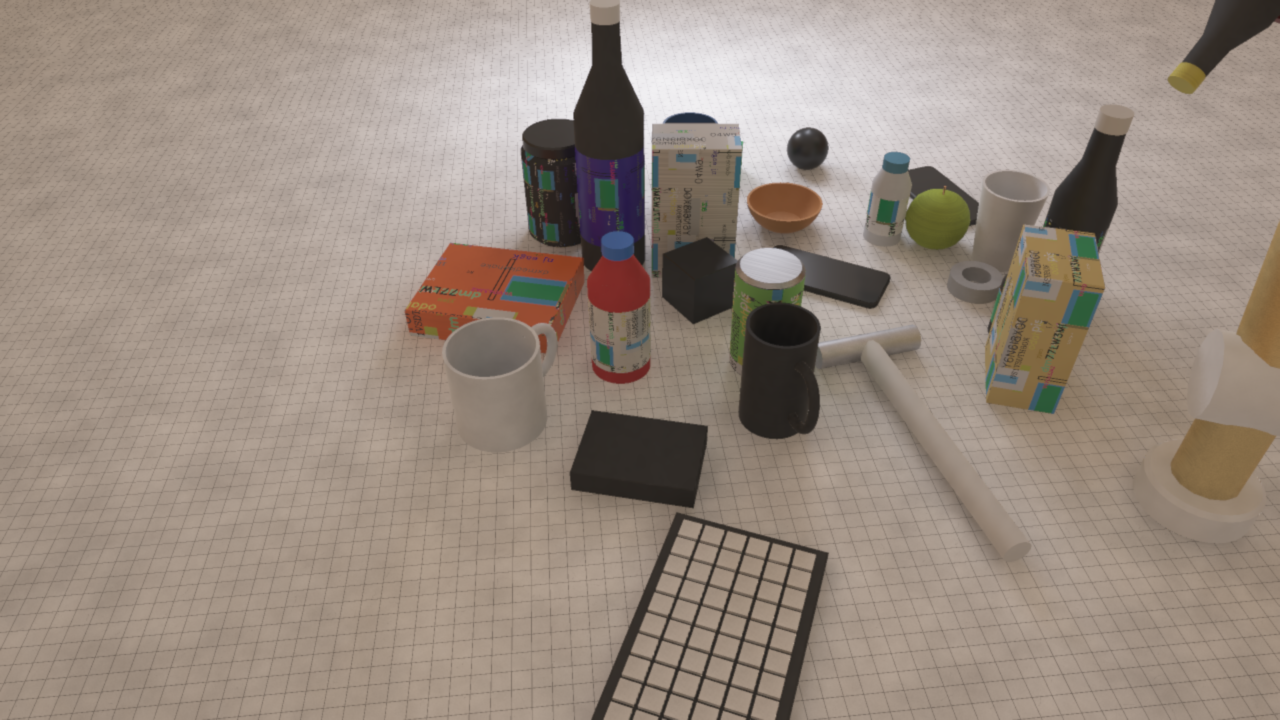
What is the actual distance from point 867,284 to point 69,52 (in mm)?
1458

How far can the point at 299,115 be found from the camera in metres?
1.373

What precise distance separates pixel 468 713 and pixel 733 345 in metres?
0.428

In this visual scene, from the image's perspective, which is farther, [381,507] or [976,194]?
[976,194]

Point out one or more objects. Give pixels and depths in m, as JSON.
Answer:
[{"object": "jar", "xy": [551, 182], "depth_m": 1.024}, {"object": "mug", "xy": [504, 398], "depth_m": 0.788}]

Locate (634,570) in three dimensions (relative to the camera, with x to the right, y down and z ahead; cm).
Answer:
(-0.4, 17.2, 72.8)

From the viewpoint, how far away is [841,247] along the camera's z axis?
1.082m

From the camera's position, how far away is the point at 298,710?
0.639m

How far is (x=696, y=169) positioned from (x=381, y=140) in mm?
581

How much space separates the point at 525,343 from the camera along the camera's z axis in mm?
840

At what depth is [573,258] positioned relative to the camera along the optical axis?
1.008 meters

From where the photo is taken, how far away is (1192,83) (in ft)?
3.020

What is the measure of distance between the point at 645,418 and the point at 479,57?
3.143ft

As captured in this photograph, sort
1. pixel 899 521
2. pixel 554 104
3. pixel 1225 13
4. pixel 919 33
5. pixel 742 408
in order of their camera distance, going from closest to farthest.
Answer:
pixel 899 521 → pixel 742 408 → pixel 1225 13 → pixel 554 104 → pixel 919 33

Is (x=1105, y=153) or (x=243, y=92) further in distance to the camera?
(x=243, y=92)

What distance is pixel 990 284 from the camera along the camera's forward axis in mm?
990

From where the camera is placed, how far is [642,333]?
869mm

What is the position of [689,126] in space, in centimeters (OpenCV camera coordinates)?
(5.4, -25.4, 97.0)
